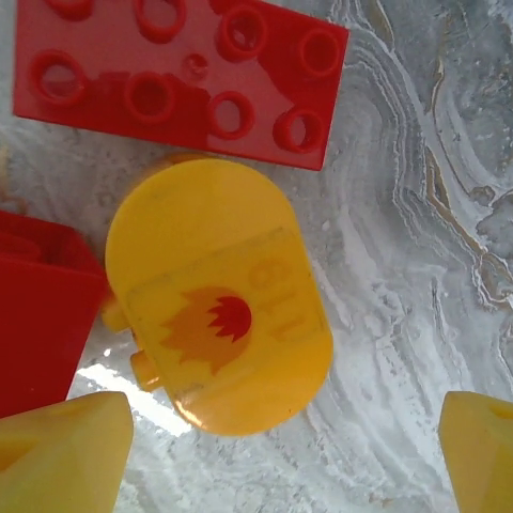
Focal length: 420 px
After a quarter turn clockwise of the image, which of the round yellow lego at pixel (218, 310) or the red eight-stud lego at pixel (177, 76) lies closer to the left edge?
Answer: the round yellow lego
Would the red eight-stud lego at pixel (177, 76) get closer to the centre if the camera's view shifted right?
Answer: no
